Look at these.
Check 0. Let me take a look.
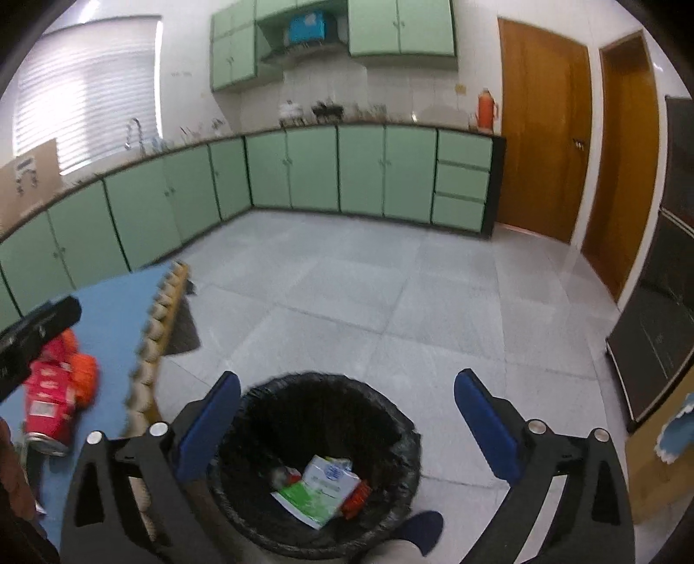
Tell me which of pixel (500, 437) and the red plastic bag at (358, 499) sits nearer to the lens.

pixel (500, 437)

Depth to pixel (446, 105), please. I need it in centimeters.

roughly 166.3 cm

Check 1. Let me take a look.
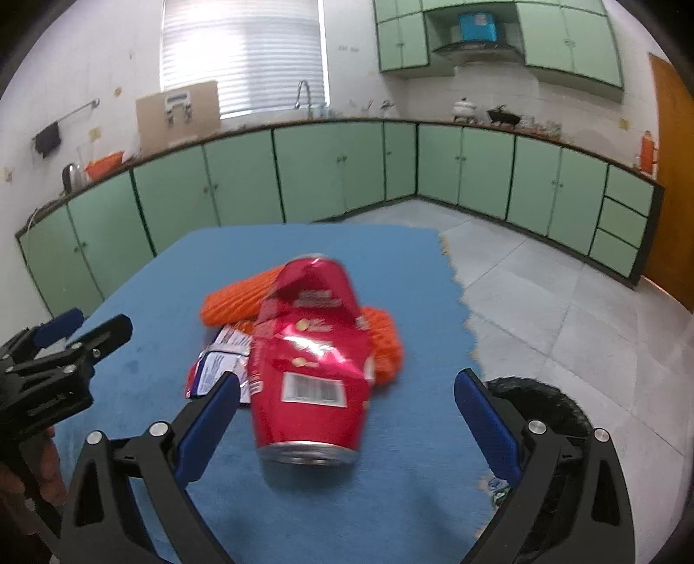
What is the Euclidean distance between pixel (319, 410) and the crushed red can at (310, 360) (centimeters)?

roughly 3.6 cm

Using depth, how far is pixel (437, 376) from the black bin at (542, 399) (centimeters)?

roughly 35.2 cm

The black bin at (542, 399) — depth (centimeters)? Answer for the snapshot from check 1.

roughly 36.0 cm

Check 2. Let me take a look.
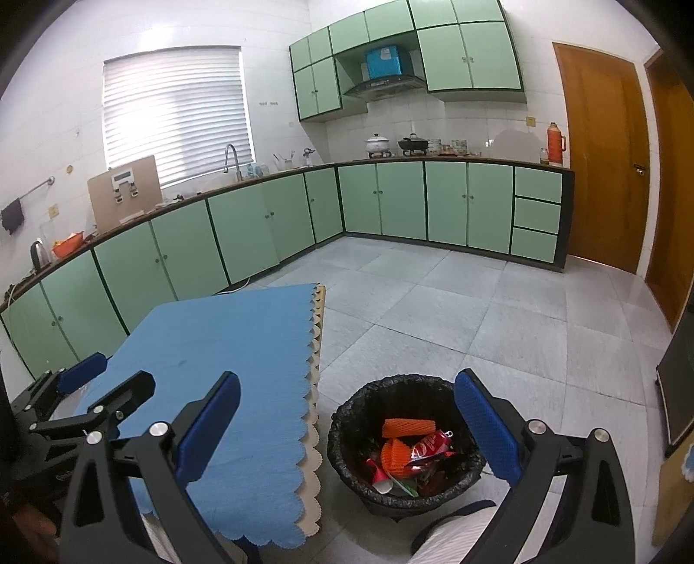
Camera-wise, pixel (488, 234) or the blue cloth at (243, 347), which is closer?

the blue cloth at (243, 347)

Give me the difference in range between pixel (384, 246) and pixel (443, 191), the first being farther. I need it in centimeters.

roughly 44.2 cm

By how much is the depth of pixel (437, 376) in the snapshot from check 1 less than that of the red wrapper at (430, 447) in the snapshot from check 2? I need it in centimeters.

36.8 cm

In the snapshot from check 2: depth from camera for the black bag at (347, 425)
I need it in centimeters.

roughly 53.4 cm

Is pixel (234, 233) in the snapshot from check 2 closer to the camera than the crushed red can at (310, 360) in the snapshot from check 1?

no

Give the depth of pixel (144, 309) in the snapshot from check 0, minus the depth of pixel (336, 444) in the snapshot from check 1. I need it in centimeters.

17.6 cm

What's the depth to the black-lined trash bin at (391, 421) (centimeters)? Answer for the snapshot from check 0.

roughly 40.4 cm

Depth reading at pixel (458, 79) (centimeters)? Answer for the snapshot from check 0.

roughly 147.8 cm

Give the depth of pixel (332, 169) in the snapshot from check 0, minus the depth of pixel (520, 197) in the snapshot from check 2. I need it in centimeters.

36.1 cm

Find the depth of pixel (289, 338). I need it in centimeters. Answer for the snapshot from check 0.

roughly 96.9 cm

